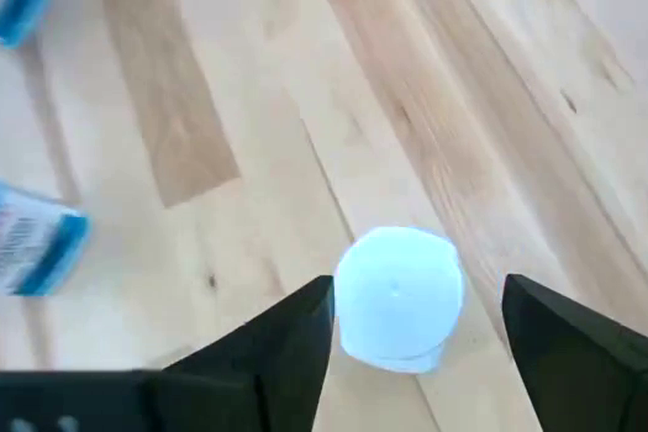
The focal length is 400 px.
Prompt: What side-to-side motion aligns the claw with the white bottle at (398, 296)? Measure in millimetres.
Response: About 6 millimeters to the left.

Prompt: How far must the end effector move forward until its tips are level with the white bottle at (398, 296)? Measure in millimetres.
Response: Around 6 millimeters forward.

